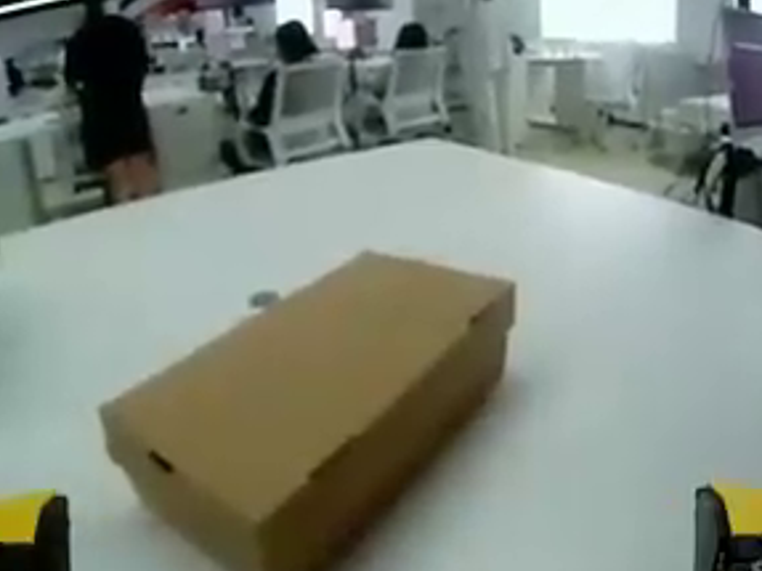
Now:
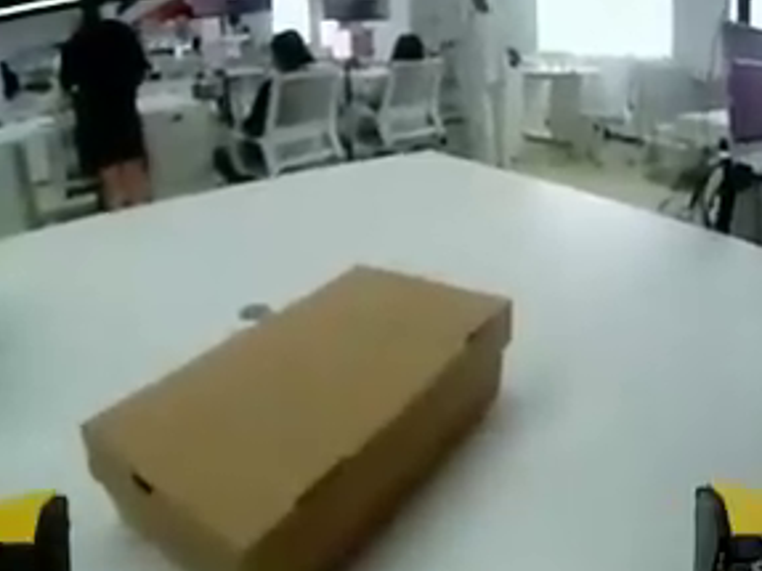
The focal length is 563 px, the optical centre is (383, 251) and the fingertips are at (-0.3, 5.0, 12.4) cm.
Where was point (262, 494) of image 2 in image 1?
[275, 471]
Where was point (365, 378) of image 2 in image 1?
[370, 360]
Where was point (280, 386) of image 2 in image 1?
[288, 369]
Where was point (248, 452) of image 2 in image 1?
[259, 432]
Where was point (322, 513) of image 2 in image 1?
[331, 491]
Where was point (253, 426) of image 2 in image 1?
[264, 407]
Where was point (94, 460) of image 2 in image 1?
[112, 443]
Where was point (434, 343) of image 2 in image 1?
[437, 326]
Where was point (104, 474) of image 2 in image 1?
[123, 455]
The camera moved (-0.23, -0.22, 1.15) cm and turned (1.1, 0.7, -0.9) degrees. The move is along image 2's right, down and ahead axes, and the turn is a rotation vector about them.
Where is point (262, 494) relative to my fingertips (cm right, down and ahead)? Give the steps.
Match in image 1: (275, 471)
Lens distortion: too large to triangulate
Estimated depth ≈ 25.9 cm
Right of the camera ≈ -6.1 cm
Down from the camera ≈ 12.2 cm
From the fingertips = (right, down, depth) − fingertips = (-6.1, 12.2, 25.9) − (-0.3, 5.0, 12.4) = (-5.8, 7.2, 13.5) cm
Between the fingers? no
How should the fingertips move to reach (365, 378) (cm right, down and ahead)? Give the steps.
Match in image 1: (370, 360)
Lens distortion: small
With the camera's turn undone = (370, 360) rotated by (-1.1, -0.7, 0.9) degrees = (361, 371)
Parallax in y = 371 − 378 = -7 px, too small to triangulate
Estimated depth ≈ 35.4 cm
Right of the camera ≈ -1.2 cm
Down from the camera ≈ 8.2 cm
From the fingertips = (right, down, depth) − fingertips = (-1.2, 8.2, 35.4) − (-0.3, 5.0, 12.4) = (-0.9, 3.2, 23.0) cm
Between the fingers? no
